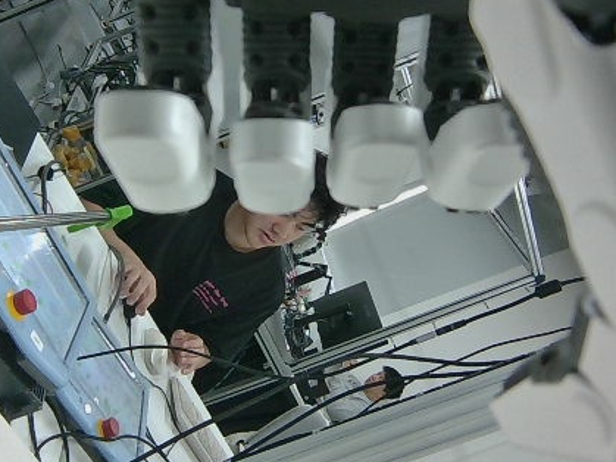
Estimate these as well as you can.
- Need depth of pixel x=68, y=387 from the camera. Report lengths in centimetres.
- 95.9 cm
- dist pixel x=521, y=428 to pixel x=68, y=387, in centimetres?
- 94.0 cm
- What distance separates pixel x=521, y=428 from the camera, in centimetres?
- 11.7 cm
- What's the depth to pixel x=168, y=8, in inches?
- 5.0 in
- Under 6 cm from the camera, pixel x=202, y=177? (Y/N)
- N
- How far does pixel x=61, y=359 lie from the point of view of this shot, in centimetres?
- 83.7 cm
